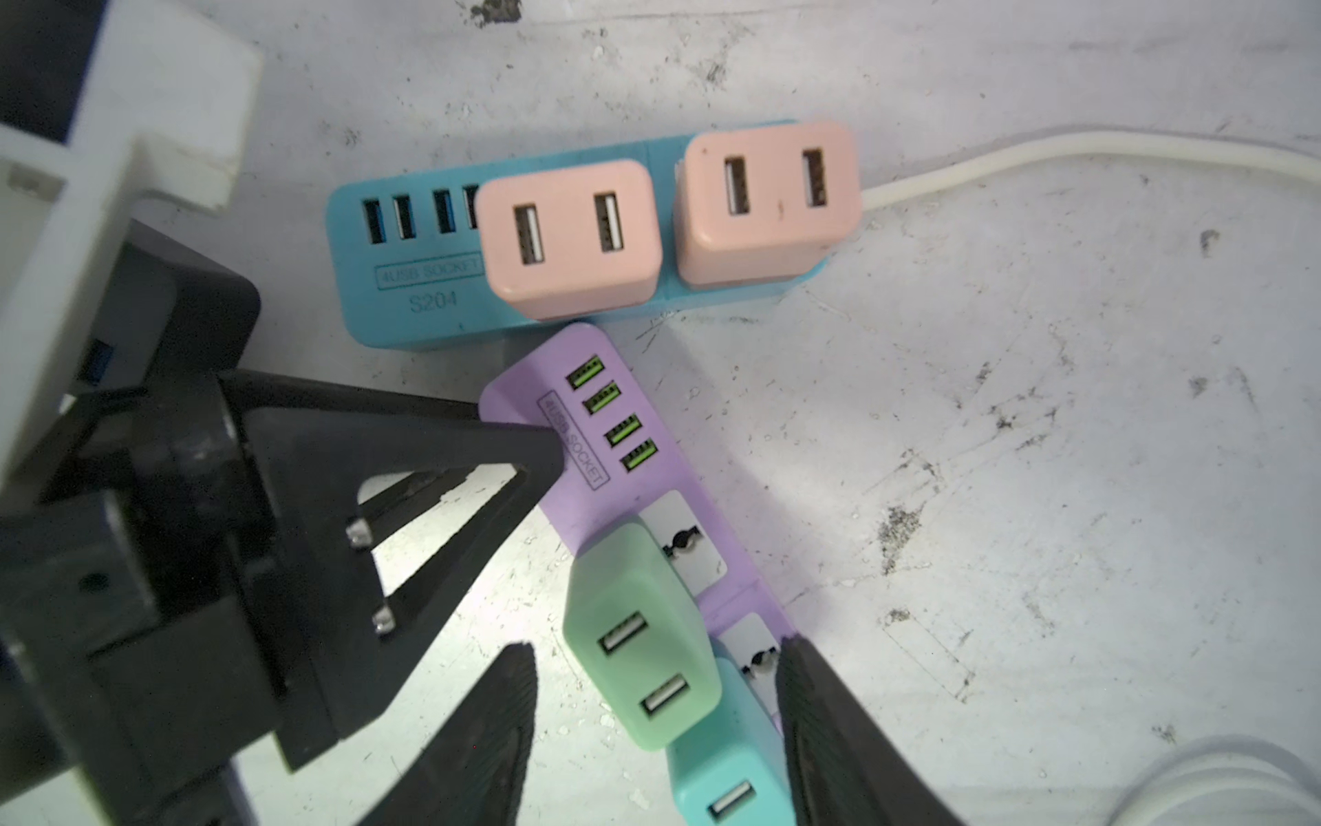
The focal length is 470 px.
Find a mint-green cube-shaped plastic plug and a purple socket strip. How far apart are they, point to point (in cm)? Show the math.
Mint-green cube-shaped plastic plug: at (635, 632), depth ≈ 11.1 cm
Purple socket strip: at (598, 494), depth ≈ 15.3 cm
Difference across the image ≈ 2.6 cm
Depth difference = 15.3 - 11.1 = 4.2 cm
Straight-line distance = √(difference across the image² + depth difference²) = √(2.6² + 4.2²) = 4.9 cm
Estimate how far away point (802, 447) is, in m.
0.190
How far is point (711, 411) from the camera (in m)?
0.186
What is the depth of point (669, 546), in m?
0.156
